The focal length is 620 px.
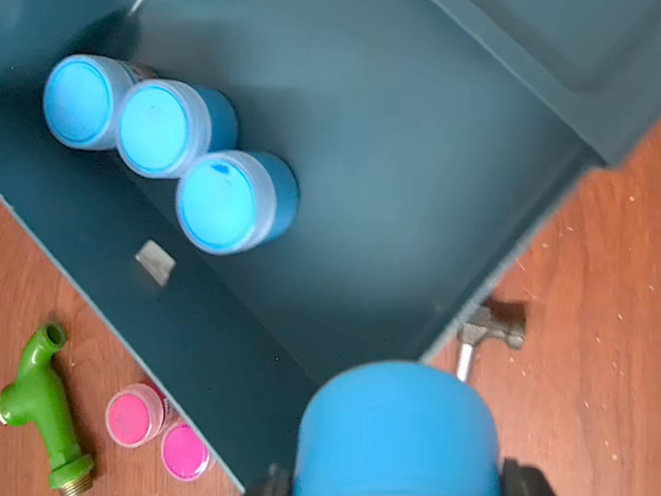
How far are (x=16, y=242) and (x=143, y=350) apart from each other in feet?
0.984

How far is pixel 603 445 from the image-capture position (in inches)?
13.98

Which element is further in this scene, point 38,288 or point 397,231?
point 38,288

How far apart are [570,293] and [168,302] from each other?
0.752ft

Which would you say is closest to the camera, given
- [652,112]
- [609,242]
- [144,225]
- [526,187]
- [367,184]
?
[652,112]

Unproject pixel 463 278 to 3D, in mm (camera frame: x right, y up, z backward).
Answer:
(48, -9, -224)

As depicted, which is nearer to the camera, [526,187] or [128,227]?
[526,187]

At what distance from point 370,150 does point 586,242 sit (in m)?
0.178

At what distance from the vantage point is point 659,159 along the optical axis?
0.329 m

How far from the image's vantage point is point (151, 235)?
25.5cm

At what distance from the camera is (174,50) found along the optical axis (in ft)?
0.847

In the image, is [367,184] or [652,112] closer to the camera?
[652,112]

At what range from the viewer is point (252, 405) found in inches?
8.78

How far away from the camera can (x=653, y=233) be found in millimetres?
334

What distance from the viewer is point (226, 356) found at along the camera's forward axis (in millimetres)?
232

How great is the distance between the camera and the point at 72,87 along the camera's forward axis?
23.8 cm

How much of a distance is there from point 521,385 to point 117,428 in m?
0.249

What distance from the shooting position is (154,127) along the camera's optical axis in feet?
0.742

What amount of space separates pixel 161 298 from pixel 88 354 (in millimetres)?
249

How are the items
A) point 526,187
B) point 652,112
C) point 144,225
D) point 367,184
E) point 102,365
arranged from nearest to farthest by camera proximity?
point 652,112
point 526,187
point 367,184
point 144,225
point 102,365

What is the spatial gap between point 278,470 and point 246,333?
149 millimetres

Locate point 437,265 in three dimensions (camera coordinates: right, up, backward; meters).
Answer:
(0.040, -0.005, -0.228)

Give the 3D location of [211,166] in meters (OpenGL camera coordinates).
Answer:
(-0.041, 0.028, -0.220)
